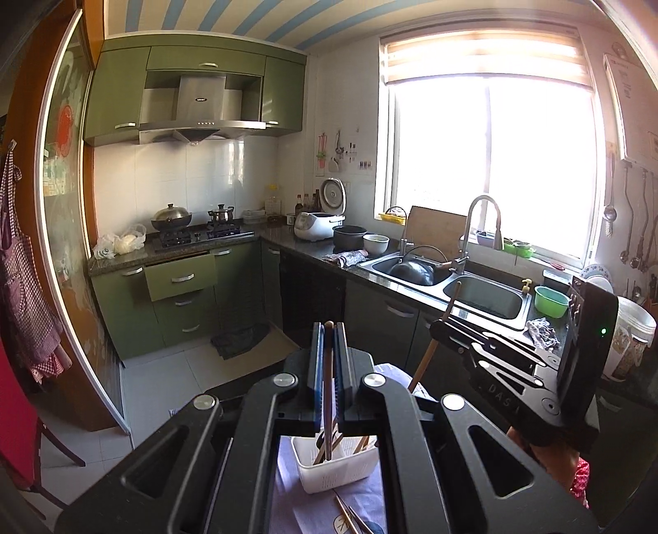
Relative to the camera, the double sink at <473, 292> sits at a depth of 110.1 centimetres.
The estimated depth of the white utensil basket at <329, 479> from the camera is 30.3 centimetres.
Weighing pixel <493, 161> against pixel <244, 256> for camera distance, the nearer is pixel <493, 161>.
